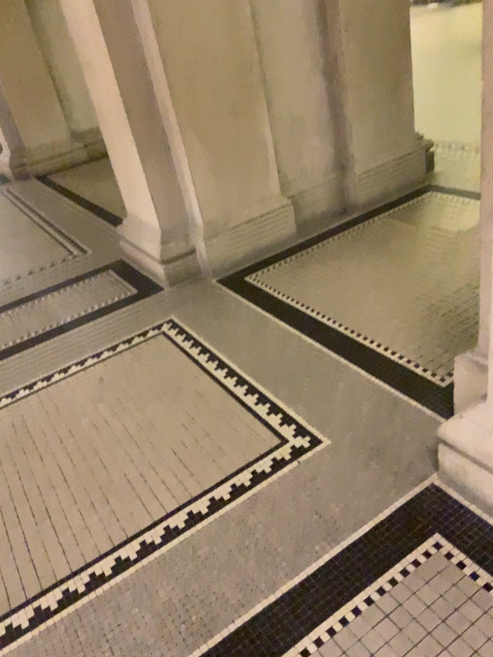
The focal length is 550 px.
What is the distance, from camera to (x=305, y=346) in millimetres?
2344

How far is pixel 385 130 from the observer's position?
3.43 metres

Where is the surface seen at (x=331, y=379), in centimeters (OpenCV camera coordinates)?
(33, 23, 211)

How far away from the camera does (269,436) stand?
1.91 metres

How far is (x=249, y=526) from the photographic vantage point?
1590 millimetres

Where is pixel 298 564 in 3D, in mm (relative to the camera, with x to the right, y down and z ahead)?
(139, 643, 1443)

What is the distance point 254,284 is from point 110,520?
1570 mm

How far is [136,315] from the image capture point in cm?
293

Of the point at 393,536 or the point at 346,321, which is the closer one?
the point at 393,536

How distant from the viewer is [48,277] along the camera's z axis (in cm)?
370

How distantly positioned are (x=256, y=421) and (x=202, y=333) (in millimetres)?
736

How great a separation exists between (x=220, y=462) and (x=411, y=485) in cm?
62

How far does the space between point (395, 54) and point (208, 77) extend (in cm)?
126

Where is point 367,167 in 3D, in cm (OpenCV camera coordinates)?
(77, -98, 345)

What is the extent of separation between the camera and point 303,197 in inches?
132

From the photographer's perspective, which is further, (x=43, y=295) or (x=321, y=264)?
(x=43, y=295)

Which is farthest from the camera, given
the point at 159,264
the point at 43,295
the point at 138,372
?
the point at 43,295

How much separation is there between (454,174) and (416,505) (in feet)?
9.86

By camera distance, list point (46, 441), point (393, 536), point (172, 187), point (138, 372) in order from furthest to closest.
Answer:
point (172, 187) → point (138, 372) → point (46, 441) → point (393, 536)

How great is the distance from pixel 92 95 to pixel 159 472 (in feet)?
7.16

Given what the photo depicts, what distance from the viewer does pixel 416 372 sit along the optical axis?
2035 millimetres

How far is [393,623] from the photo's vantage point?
1.27 meters

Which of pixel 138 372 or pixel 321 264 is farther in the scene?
pixel 321 264
